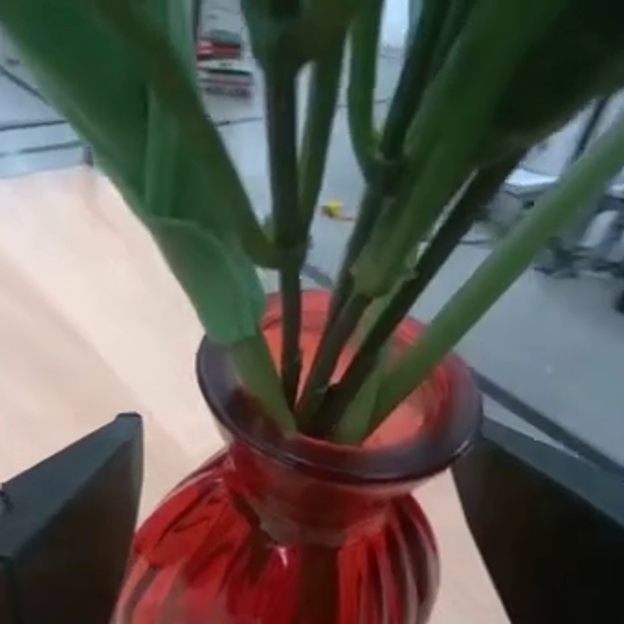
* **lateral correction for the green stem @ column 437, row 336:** right
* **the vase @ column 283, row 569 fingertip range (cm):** 2.5
